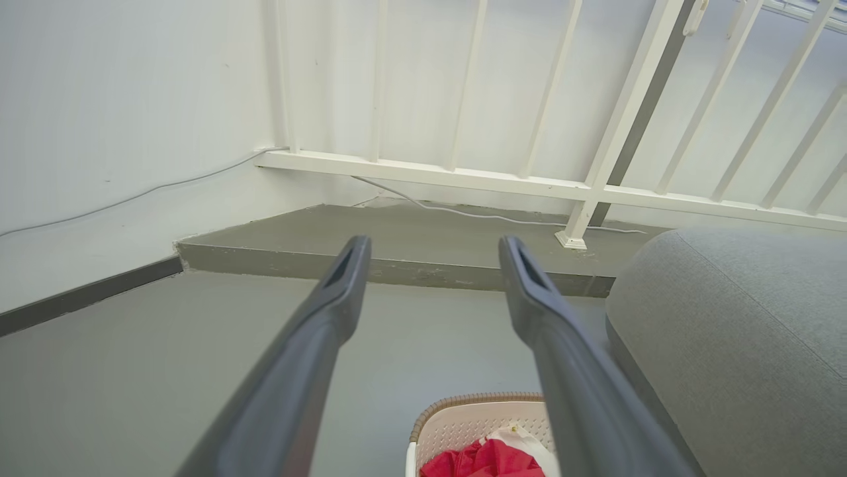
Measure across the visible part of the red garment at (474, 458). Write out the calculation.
Actual size ≈ 13.8 cm
Edges: (433, 458), (533, 458)
Apparent size = 533 - 433 = 100 px
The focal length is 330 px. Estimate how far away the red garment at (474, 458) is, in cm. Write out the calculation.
Depth = focal length · actual size / apparent size = 330 · 13.8 / 100 = 45.5 cm
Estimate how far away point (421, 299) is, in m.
0.768
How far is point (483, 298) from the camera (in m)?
0.797
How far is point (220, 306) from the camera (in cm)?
67.2
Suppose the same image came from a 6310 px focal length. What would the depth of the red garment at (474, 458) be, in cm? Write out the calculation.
Depth = focal length · actual size / apparent size = 6310 · 13.8 / 100 = 870.8 cm
